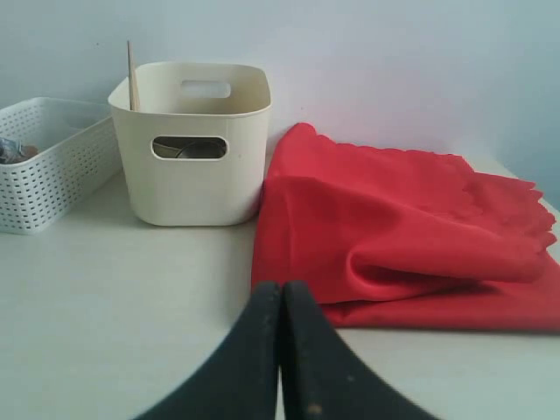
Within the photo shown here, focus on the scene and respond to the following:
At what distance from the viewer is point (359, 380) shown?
0.07m

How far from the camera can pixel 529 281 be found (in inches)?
15.61

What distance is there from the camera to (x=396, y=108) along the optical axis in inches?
26.95

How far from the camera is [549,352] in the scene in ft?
1.22

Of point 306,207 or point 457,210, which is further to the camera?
point 457,210

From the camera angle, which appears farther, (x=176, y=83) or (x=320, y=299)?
(x=176, y=83)

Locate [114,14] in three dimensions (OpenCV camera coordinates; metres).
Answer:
(-0.230, -0.252, 0.612)

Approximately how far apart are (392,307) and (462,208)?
222 millimetres

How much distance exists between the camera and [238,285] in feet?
1.38

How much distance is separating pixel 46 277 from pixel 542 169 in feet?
2.48

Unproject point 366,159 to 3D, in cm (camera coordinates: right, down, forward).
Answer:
(13.4, -5.1, 65.6)

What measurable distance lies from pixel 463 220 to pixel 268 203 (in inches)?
8.87

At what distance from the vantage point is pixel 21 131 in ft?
2.02

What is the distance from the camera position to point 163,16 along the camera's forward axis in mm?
613

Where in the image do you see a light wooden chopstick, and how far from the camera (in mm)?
[132, 78], 547 mm

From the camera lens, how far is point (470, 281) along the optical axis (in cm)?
40.9

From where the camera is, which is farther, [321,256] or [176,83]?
[176,83]

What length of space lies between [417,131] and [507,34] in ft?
0.60
